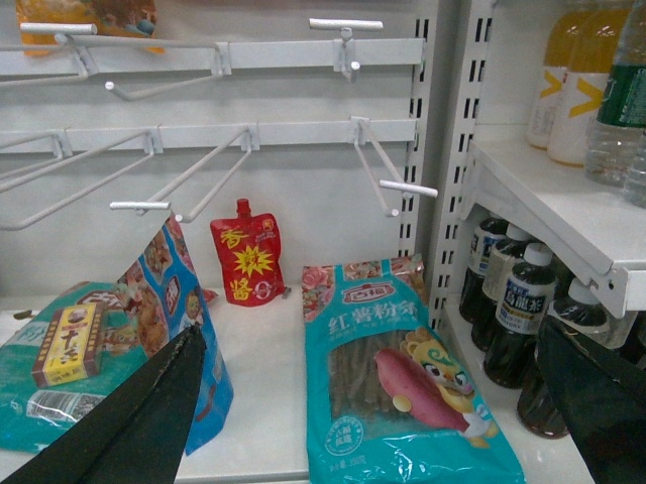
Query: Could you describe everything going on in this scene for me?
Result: White store shelving holds a few packaged foods, including teal and blue bags, a small yellow and brown box and a red pouch with a spout. Mostly empty white hooks stick out from rails above them, and bottles of dark, clear and orange-yellow drinks stand on shelves to the right. Dark gripper fingers reach in from the lower left and lower right.
Query: Find the depth of the surface at (x=384, y=342).
Result: 50.3 centimetres.
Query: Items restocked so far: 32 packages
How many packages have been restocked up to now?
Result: So far, 32 packages have been restocked.
Query: the blue bag at pixel (x=173, y=304) vs the surface at (x=401, y=341), which is further away
Result: The surface at (x=401, y=341).
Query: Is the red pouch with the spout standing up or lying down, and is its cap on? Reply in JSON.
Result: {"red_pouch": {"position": "upright", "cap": "on"}}
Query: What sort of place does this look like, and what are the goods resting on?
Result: It looks like a shop display, with the goods resting on white shelves.
